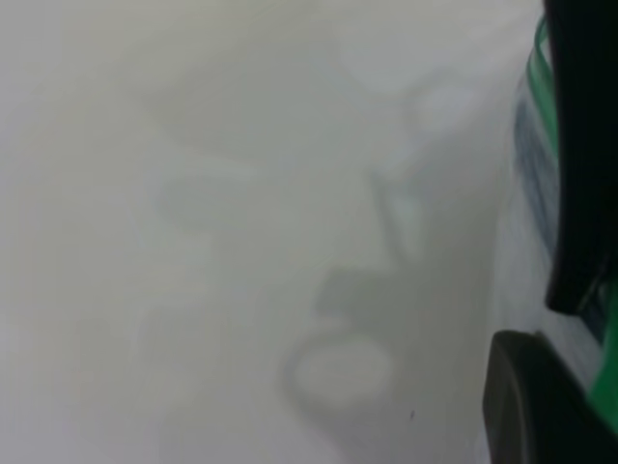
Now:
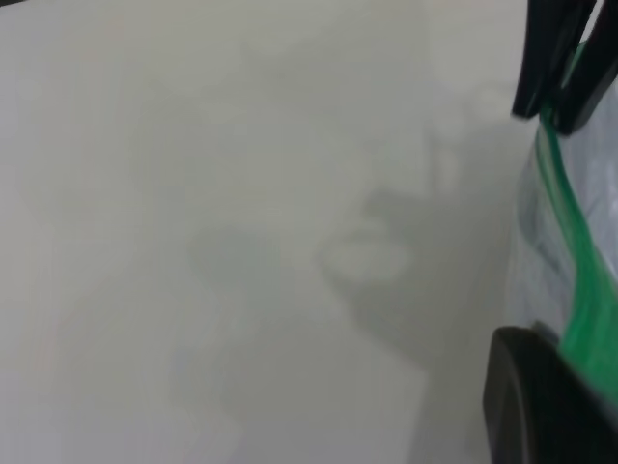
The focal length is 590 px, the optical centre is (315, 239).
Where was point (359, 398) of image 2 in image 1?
out of view
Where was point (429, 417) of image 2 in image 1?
out of view
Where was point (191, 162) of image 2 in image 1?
[62, 258]
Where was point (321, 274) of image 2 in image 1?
[235, 369]
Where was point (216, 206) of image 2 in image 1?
[100, 309]
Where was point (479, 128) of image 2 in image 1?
[380, 143]
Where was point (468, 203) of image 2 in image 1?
[384, 241]
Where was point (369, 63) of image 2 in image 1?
[244, 86]
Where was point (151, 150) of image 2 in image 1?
[12, 252]
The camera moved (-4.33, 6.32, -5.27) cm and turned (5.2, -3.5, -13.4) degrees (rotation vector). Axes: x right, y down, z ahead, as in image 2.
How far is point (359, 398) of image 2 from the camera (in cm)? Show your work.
Same point in image 1: out of view, so can't triangulate
Depth by eye ≈ 30.6 cm
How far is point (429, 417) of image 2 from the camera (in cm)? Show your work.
Same point in image 1: out of view, so can't triangulate
Depth by eye ≈ 29.7 cm
